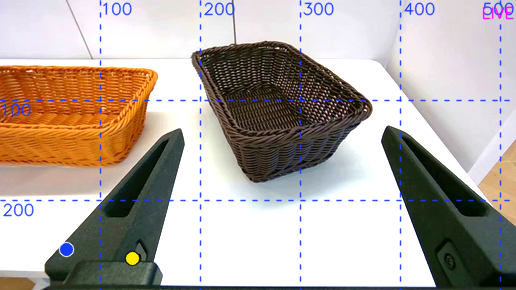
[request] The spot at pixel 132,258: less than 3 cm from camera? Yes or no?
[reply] no
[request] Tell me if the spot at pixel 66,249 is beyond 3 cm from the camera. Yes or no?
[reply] yes
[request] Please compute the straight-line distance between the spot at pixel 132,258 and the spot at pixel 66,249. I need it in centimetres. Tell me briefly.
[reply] About 1.6 cm.
